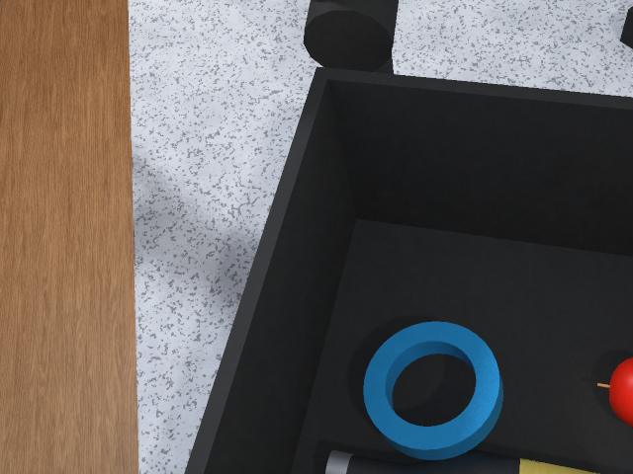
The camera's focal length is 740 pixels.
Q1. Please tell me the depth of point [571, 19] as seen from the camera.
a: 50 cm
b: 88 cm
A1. b

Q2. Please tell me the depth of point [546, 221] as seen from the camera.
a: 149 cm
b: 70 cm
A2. b

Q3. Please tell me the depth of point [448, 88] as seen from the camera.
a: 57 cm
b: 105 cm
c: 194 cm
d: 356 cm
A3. a

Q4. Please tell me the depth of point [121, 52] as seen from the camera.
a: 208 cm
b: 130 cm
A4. a

